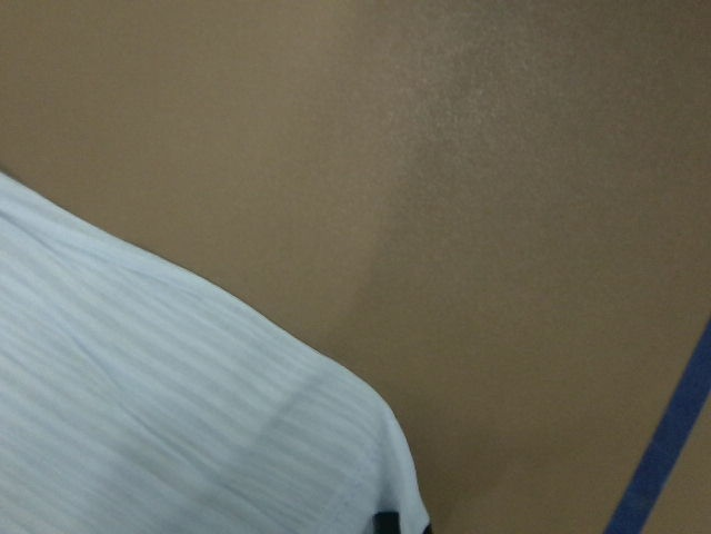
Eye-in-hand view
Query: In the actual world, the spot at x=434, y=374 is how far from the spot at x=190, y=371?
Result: 0.073 m
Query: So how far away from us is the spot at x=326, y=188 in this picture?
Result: 0.154 m
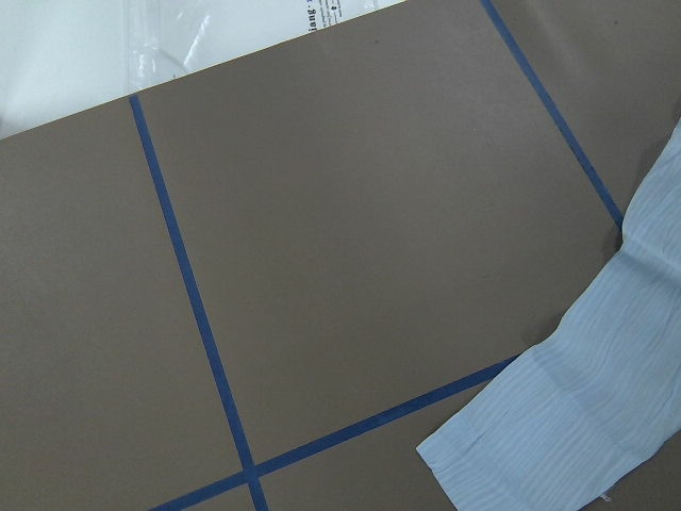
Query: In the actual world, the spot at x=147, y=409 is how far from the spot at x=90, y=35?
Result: 0.530 m
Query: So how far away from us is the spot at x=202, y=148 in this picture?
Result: 0.506 m
